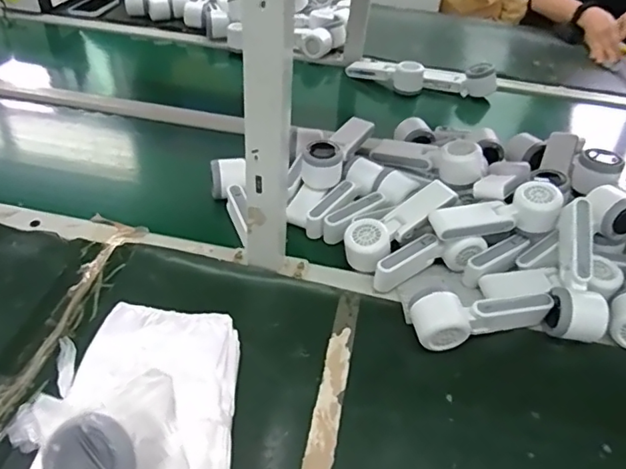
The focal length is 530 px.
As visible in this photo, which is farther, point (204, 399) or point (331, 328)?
point (331, 328)

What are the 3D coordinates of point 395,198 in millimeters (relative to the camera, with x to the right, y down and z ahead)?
(119, -52, 758)

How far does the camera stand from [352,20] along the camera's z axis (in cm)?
112.7

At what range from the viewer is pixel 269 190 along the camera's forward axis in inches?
23.36

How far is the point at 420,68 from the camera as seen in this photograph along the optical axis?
108.5 centimetres

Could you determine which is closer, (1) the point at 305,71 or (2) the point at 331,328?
(2) the point at 331,328

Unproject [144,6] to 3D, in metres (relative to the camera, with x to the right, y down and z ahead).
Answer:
(-0.420, -0.568, 1.297)

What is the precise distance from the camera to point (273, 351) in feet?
1.924

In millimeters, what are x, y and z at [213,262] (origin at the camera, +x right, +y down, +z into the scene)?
(-126, 36, 659)

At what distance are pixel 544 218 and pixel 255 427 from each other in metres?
0.443

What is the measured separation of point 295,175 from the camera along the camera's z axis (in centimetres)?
78.0

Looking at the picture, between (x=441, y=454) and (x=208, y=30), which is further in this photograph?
(x=208, y=30)

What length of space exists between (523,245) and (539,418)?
0.746 feet

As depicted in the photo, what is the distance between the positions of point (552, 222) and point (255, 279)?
15.28 inches

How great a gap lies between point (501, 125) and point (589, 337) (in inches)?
49.19

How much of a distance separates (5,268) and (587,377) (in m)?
0.711

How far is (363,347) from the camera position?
60.0 centimetres

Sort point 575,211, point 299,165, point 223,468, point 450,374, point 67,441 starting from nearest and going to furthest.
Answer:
point 67,441
point 223,468
point 450,374
point 575,211
point 299,165

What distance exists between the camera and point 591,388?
60.0 centimetres

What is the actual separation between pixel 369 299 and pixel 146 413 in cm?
38.1

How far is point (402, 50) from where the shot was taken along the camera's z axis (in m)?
1.394

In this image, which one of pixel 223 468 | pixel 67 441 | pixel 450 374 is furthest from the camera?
pixel 450 374

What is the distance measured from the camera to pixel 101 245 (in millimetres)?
693
